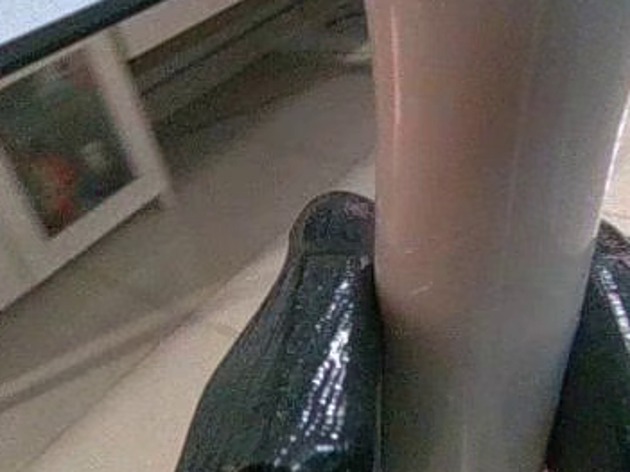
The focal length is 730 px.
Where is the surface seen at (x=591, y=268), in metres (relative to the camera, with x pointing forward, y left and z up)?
(0.074, -0.029, -0.003)

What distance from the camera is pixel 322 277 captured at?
7.1cm

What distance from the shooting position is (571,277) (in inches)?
2.62

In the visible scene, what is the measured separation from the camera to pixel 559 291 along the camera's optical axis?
0.067 meters

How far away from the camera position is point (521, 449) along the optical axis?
0.080 metres

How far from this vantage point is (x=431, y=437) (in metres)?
0.075

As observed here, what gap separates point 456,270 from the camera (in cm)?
6.2

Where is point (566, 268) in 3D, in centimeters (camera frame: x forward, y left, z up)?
(6.5, -2.3, -0.3)

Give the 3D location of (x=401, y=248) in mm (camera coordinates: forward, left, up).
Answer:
(64, -8, -1)

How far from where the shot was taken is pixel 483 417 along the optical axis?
74 mm

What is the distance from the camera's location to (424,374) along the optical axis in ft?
0.230

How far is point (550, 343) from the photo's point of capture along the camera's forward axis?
7.1 centimetres
